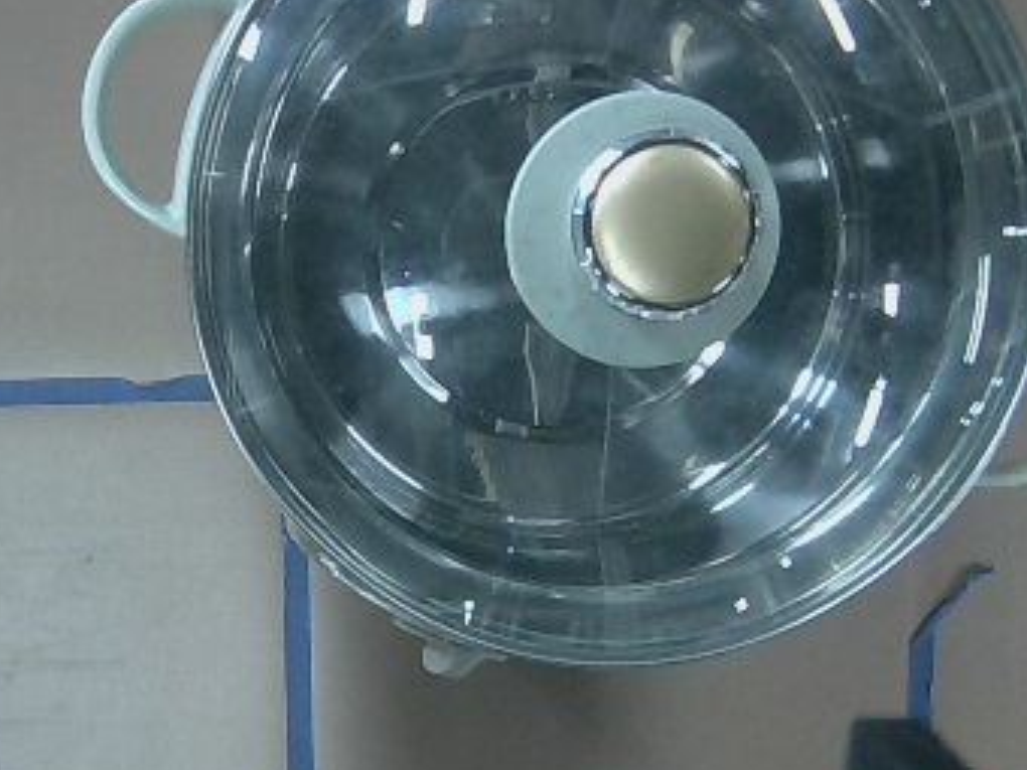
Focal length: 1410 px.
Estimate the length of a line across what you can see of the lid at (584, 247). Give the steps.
Physical span ≈ 23.6 cm
Edges: (244, 444), (1000, 8)
Span in pixels = √((1000 - 244)² + (444 - 8)²) = 873 px
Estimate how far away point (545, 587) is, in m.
0.408
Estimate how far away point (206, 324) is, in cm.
39.2
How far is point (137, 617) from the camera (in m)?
0.536
